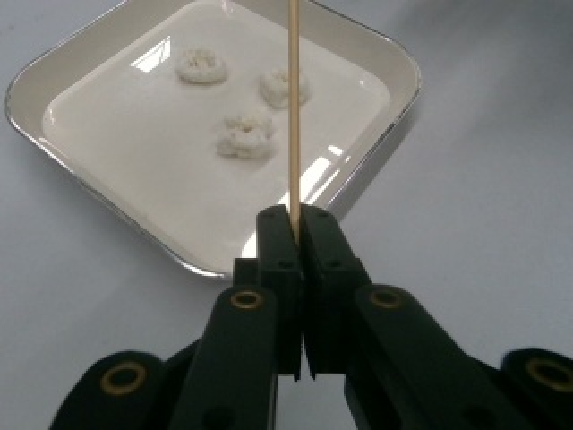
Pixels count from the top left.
From the camera, how far is the white square tray at [95, 192] in m?
=> 0.142 meters.
How do the surface at [239, 319] and the surface at [448, 103] compare, which is closer to the camera?
=> The surface at [239, 319].
Answer this for the image: the surface at [367, 260] closer to the camera than the surface at [513, 368]?
=> No.
The white square tray at [95, 192] is how far from the surface at [367, 260] in m?
=> 0.110 meters.
